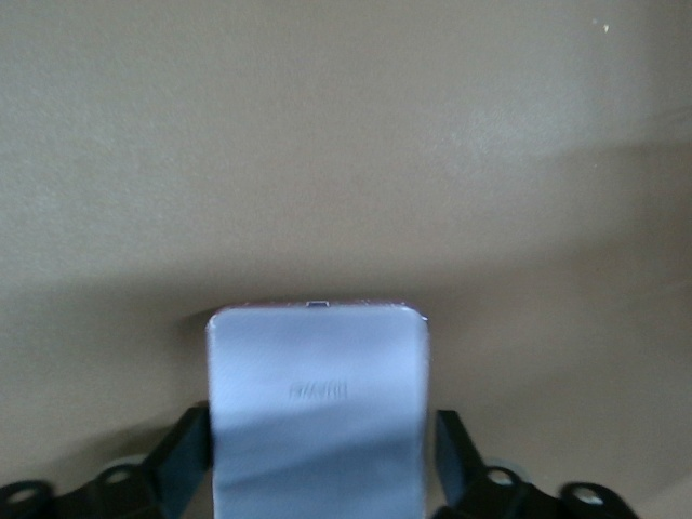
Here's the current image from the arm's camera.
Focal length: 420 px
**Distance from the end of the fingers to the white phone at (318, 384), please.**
About 4.1 cm.

